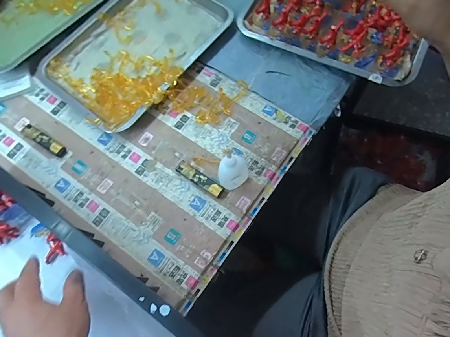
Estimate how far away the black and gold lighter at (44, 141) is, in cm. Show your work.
Edges: (23, 127), (66, 154)
Physical span ≈ 8.0 cm
Span in pixels = √((66 − 23)² + (154 − 127)²) = 51 px
Focal length ≈ 290 px
Depth = focal length × physical span / span in pixels = 290 × 8.0 / 51 = 45.5 cm
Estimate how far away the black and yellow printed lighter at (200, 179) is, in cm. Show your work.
Edges: (178, 164), (222, 195)
Physical span ≈ 8.1 cm
Span in pixels = √((222 − 178)² + (195 − 164)²) = 54 px
Depth = focal length × physical span / span in pixels = 290 × 8.1 / 54 = 43.5 cm
